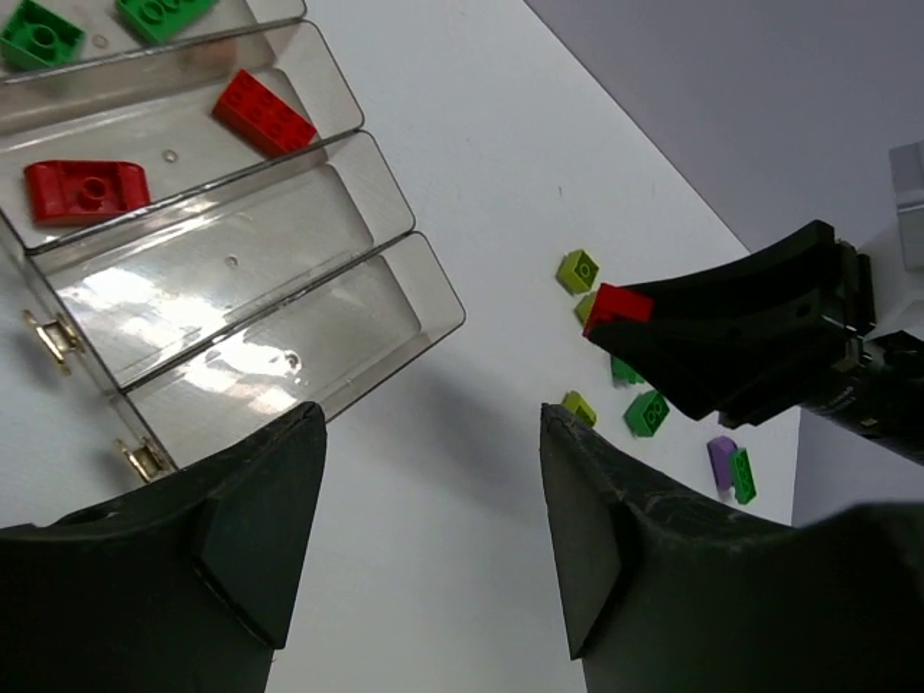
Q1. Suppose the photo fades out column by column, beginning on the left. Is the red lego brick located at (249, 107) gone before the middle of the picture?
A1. yes

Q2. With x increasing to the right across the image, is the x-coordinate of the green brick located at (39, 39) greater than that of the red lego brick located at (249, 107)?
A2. no

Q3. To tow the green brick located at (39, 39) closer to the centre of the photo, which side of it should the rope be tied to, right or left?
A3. right

